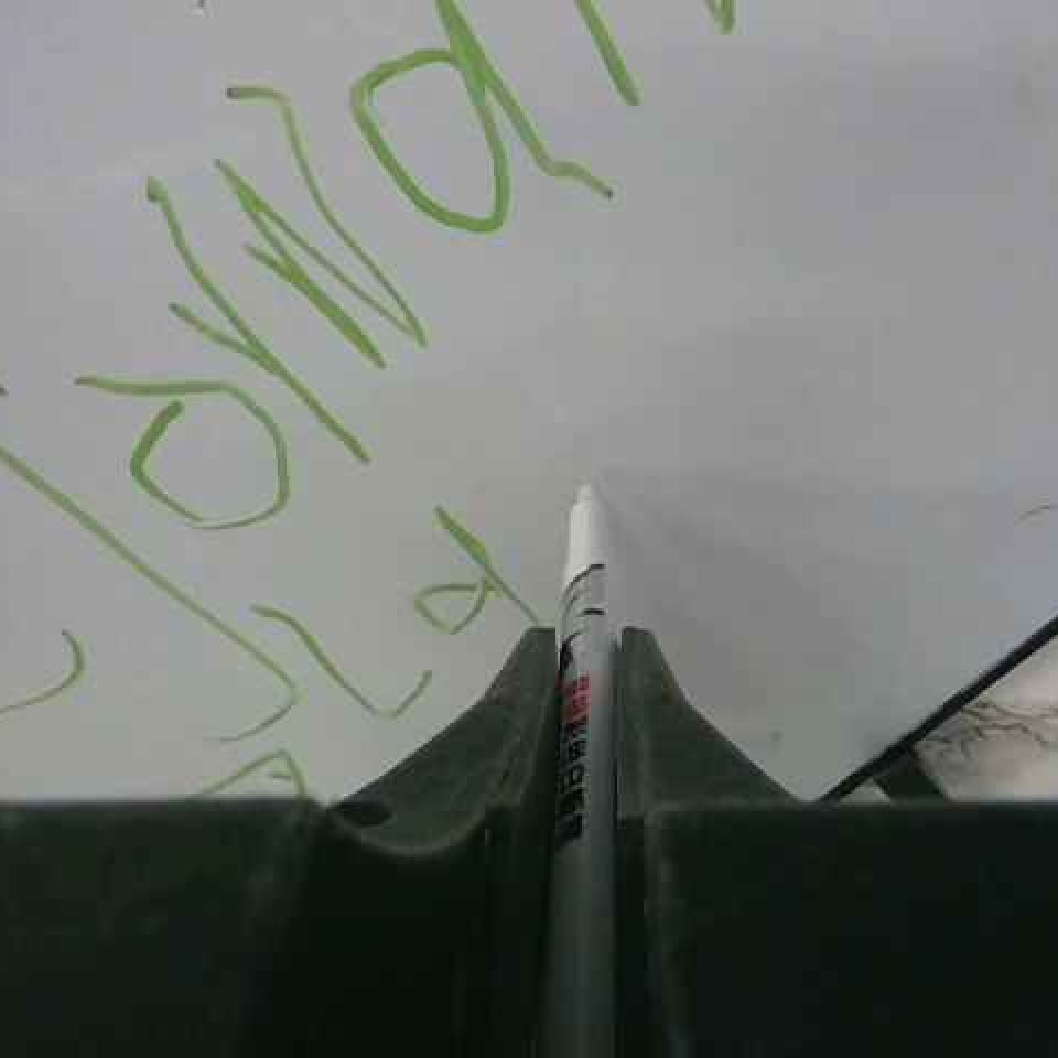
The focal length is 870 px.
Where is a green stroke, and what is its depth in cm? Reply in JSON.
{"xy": [466, 56], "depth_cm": 15.9}
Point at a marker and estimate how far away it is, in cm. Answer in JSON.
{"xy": [589, 682], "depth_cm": 11.6}
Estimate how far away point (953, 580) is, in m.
0.24
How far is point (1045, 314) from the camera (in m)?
0.21
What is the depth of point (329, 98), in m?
0.16
